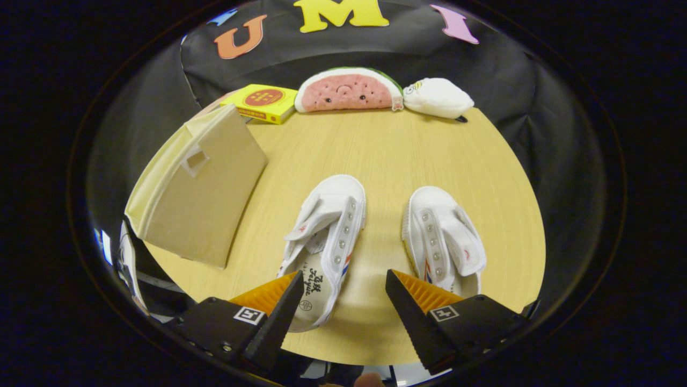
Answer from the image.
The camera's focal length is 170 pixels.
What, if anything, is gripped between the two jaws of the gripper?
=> Nothing
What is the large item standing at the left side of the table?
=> A beige fabric storage box
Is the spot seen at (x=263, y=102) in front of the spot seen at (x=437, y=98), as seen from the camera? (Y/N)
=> N
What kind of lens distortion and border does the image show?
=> Fisheye view with black edges
